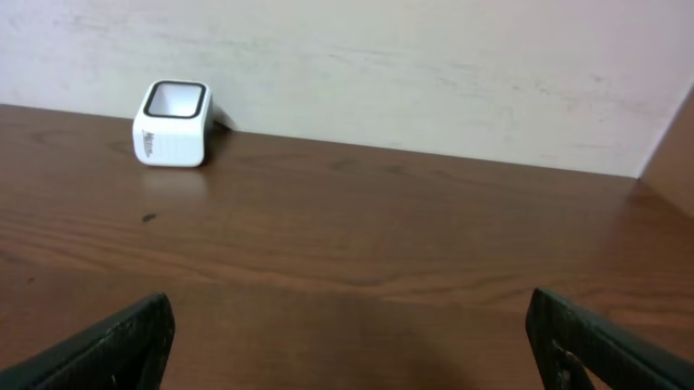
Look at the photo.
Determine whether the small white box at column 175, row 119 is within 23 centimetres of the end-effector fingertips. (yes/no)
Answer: No
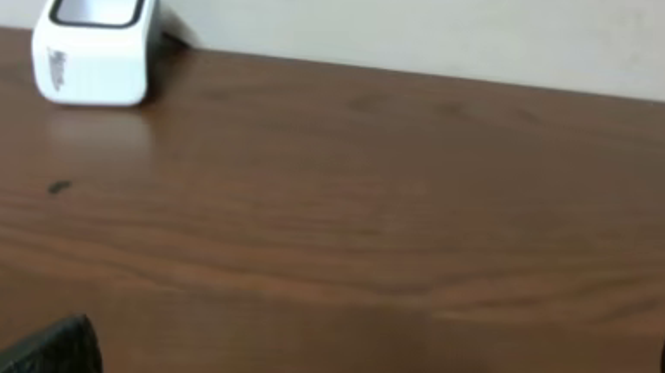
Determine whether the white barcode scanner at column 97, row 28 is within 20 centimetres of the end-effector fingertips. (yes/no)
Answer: No
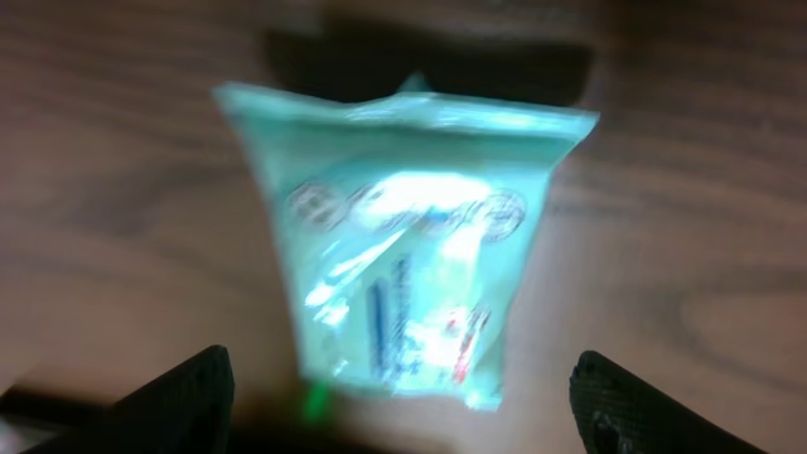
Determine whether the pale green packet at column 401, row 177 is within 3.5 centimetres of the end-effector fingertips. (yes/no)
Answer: No
